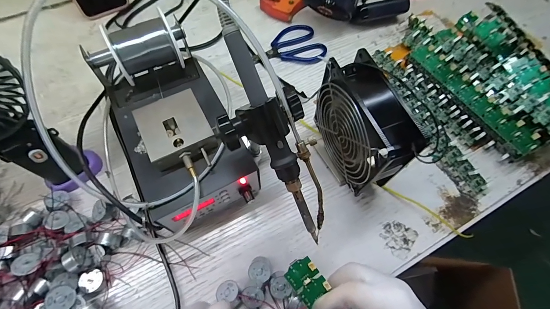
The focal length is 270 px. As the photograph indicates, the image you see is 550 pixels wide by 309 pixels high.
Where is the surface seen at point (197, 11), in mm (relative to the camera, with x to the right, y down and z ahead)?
(-139, -256, 480)

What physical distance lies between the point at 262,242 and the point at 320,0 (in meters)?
0.364

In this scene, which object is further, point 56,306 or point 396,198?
point 396,198

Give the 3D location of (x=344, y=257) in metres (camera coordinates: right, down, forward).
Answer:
(0.079, 0.117, 0.305)

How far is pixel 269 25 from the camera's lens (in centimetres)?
46.8

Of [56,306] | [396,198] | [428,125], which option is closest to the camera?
[56,306]

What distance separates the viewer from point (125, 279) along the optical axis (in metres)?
0.291

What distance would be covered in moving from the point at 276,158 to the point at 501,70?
362mm

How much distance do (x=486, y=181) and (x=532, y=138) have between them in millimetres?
75

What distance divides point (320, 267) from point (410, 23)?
0.422 metres

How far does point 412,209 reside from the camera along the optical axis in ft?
1.080

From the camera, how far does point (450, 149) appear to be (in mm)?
360

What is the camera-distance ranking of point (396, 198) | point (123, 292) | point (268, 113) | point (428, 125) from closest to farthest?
point (268, 113), point (123, 292), point (396, 198), point (428, 125)

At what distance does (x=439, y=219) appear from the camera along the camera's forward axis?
0.319 m

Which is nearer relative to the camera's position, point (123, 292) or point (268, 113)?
point (268, 113)

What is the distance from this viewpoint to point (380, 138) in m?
0.227

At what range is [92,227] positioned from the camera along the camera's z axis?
0.999ft

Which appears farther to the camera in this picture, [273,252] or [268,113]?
[273,252]

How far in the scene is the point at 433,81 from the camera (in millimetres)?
393

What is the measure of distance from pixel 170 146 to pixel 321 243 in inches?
7.71

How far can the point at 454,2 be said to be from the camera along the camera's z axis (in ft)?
1.658

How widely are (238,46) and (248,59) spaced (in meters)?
0.011

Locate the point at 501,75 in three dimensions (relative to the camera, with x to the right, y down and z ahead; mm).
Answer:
(303, -106, 361)
